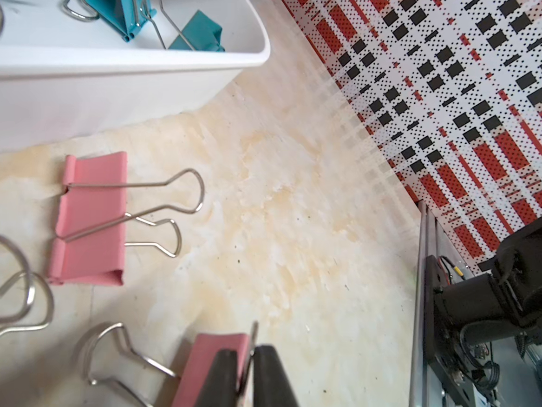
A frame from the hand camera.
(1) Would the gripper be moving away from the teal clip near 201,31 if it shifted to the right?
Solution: Yes
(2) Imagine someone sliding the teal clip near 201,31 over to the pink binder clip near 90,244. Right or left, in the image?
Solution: Left
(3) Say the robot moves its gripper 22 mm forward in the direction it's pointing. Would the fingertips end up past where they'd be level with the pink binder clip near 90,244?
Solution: No
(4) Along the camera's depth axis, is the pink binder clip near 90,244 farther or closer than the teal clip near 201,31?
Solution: Closer
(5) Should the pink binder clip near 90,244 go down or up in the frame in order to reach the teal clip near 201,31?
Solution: Up
